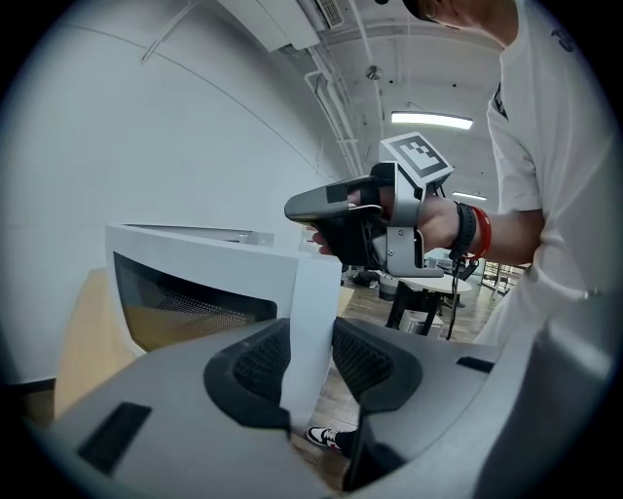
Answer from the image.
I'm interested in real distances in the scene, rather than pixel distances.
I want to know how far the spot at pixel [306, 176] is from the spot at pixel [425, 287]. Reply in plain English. The distance of the spot at pixel [306, 176] from the spot at pixel [425, 287] is about 2.30 m.
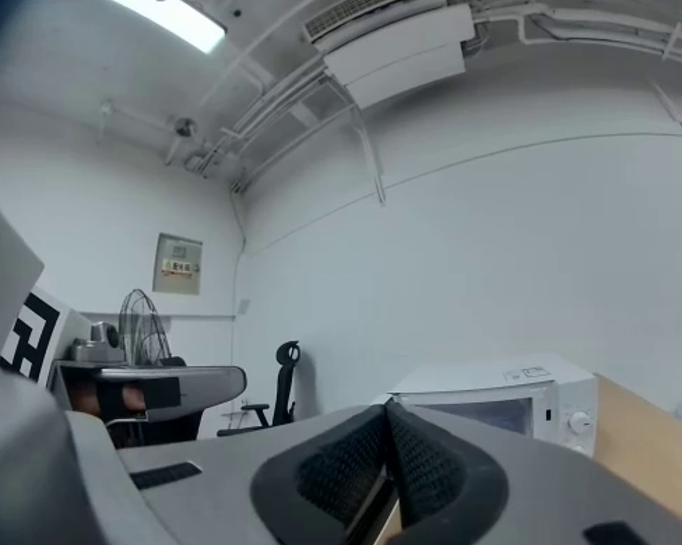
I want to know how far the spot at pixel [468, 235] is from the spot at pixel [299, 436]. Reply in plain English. The distance of the spot at pixel [468, 235] from the spot at pixel [299, 436] is about 1.38 m.
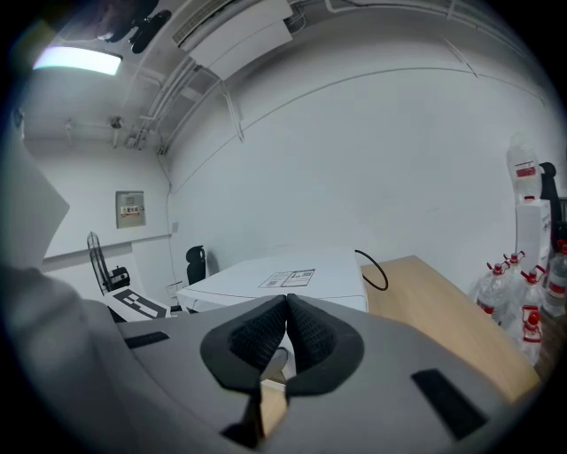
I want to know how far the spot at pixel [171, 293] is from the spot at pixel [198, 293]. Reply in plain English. The distance of the spot at pixel [171, 293] from the spot at pixel [198, 293] is about 2.49 m.
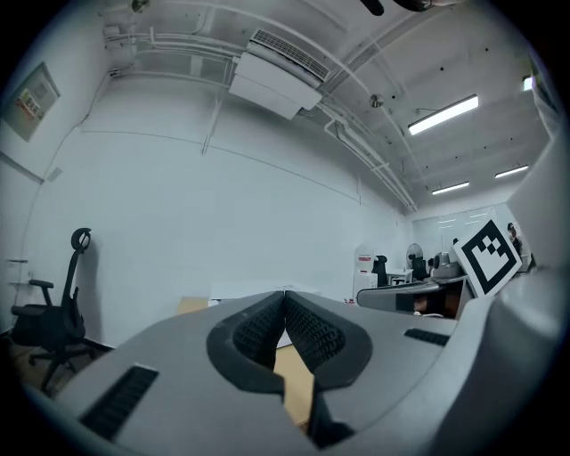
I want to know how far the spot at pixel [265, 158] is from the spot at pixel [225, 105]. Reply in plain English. The distance of the spot at pixel [265, 158] from the spot at pixel [225, 105] is about 0.97 m.
